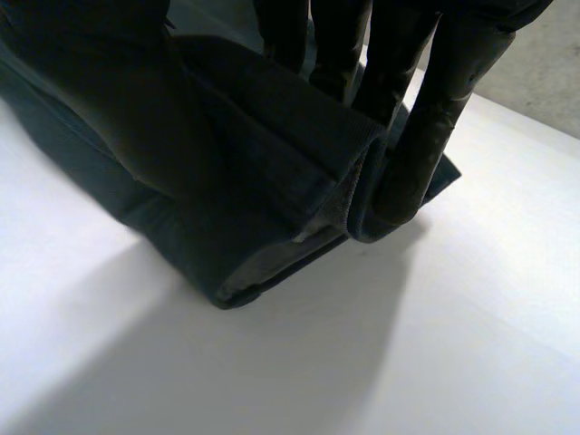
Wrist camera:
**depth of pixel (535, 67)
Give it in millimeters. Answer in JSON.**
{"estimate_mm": 537}

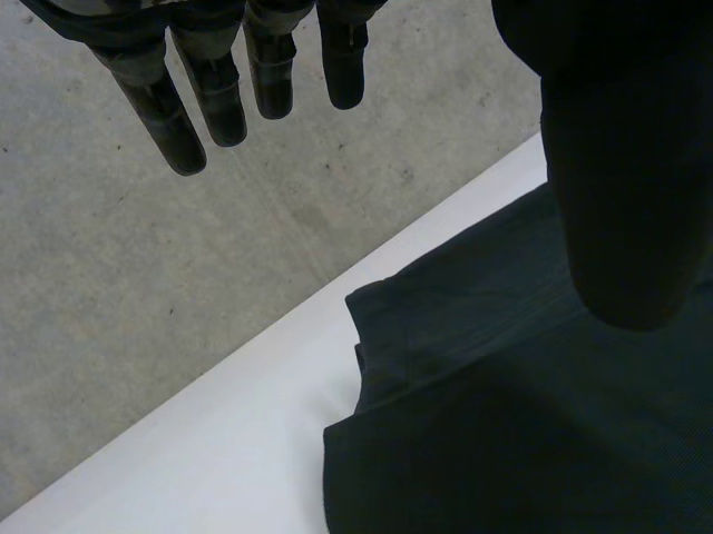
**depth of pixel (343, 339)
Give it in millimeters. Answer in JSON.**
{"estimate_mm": 489}

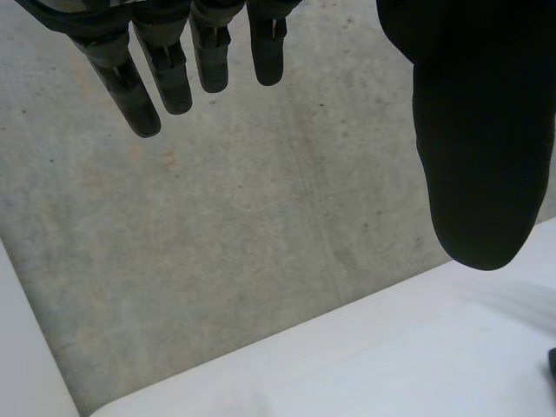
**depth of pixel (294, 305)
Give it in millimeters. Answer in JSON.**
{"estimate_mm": 725}

